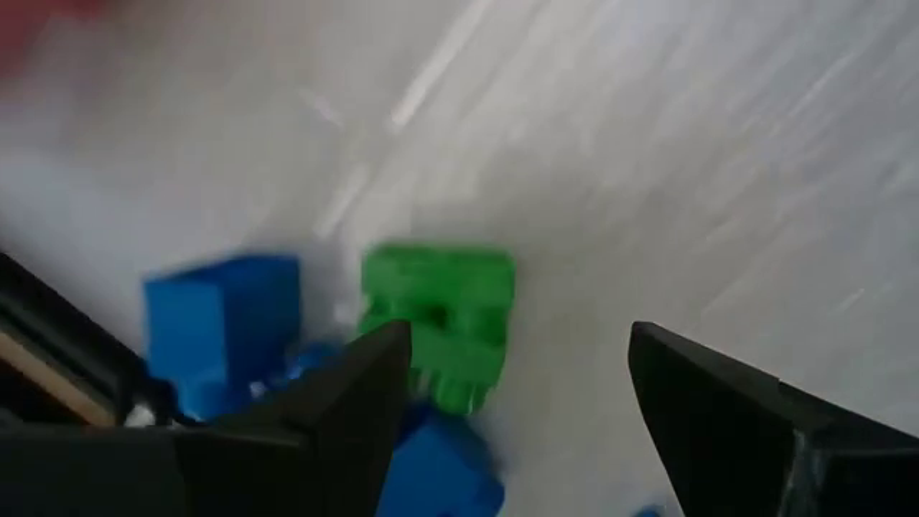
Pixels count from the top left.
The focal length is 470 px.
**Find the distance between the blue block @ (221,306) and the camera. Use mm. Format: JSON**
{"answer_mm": 169}

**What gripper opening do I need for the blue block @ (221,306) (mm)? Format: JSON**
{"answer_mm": 60}

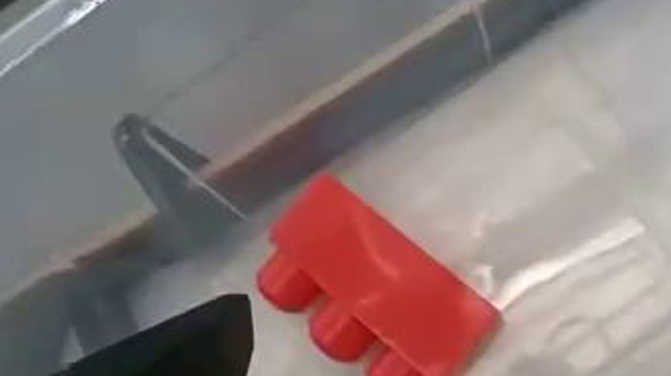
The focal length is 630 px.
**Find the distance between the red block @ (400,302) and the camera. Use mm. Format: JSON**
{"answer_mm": 240}

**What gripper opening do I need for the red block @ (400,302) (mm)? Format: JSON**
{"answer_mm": 57}

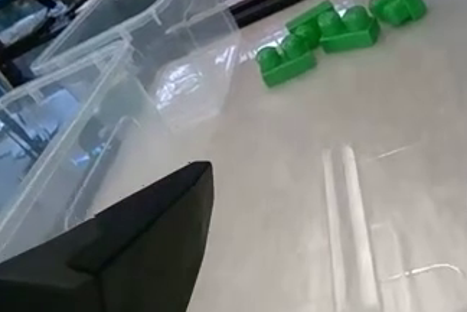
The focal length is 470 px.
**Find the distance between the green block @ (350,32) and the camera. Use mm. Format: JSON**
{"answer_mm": 515}

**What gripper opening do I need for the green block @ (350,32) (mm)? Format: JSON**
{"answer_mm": 42}

